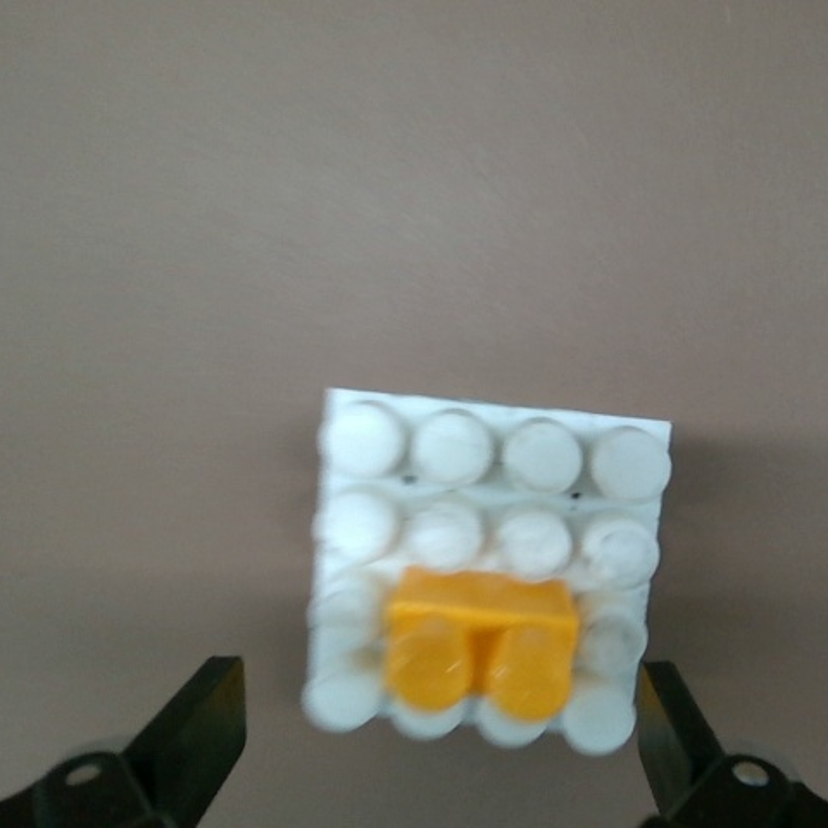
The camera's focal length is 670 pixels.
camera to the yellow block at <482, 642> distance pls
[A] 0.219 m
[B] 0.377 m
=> [A]
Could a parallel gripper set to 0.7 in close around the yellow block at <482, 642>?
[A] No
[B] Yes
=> [A]
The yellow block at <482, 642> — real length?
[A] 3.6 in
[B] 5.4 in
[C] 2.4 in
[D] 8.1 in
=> [C]
